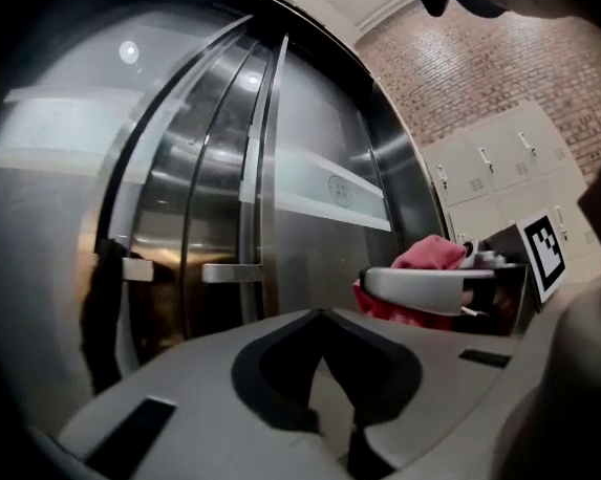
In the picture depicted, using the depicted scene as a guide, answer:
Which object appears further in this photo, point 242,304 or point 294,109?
point 294,109

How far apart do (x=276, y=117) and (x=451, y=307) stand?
439mm

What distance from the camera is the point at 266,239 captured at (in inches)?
9.46

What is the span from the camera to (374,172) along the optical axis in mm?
785

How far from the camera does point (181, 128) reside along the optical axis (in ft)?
0.832

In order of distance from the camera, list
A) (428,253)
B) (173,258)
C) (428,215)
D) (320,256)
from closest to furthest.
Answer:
(428,253) < (173,258) < (320,256) < (428,215)

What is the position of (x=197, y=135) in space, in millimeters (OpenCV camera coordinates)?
(-228, -224, 274)

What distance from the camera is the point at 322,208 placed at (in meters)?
0.492

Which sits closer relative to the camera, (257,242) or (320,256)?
(257,242)

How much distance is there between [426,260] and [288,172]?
41.7cm

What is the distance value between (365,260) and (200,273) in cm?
51.8

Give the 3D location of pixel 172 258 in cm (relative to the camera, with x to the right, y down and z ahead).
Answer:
(-21.2, 3.2, 22.5)

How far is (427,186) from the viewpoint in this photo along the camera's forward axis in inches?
25.55

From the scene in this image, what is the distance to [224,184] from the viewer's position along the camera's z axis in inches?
11.80

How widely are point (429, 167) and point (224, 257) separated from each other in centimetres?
115.4

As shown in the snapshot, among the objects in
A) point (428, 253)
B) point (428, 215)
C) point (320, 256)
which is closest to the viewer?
point (428, 253)

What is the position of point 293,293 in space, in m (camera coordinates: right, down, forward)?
(-0.019, 0.132, 0.375)

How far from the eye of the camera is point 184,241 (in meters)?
0.240

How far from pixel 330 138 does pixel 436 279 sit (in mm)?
708

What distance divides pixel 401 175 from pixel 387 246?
43.7 centimetres

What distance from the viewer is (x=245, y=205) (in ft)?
1.058

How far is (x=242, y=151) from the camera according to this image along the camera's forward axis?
336mm

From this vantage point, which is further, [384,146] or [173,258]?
[384,146]
